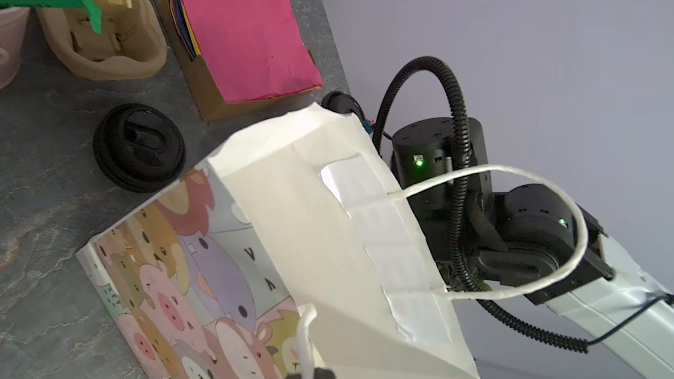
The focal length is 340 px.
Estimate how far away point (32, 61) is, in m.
0.325
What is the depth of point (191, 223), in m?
0.175
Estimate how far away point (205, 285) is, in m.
0.191
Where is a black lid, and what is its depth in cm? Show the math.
Pixel: (138, 140)
Opposite edges: (113, 181), (165, 116)
Size in the image = sqrt((165 - 113)^2 + (181 - 116)^2) = 83 px
Actual size ≈ 8.6 cm
Distance = focal length * actual size / size in the image = 340 * 8.6 / 83 = 35.2 cm
